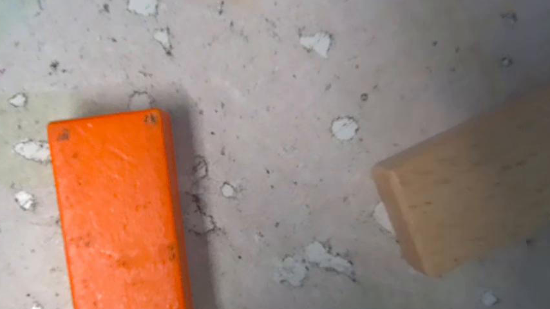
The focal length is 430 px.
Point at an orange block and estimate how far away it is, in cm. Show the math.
Location: (113, 158)
Endpoints: (73, 301), (188, 287)
Span in the image = √((188 - 73)² + (301 - 287)²) = 116 px
Real span ≈ 2.9 cm
Depth = focal length × real span / span in the image = 430 × 2.9 / 116 = 10.8 cm
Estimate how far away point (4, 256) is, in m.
0.123
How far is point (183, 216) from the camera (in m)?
0.123
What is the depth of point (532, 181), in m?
0.109
